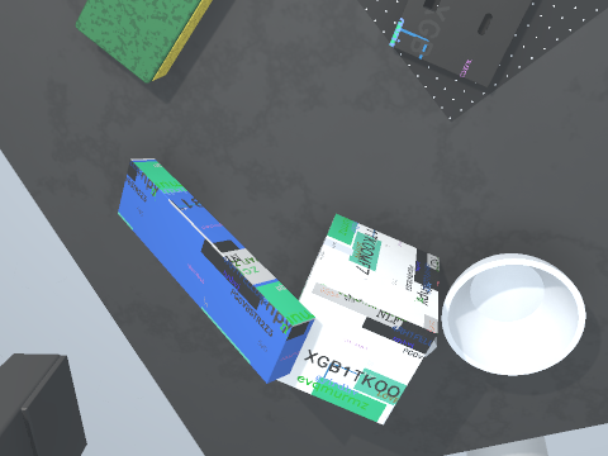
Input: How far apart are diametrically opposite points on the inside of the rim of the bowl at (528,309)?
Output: approximately 9.7 centimetres
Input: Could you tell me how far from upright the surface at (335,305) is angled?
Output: approximately 90°
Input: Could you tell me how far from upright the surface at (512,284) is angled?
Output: approximately 90°
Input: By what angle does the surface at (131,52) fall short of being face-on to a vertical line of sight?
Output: approximately 0°
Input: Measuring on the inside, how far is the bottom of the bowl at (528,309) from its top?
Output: approximately 4.1 centimetres
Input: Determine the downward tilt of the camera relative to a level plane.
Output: approximately 62°
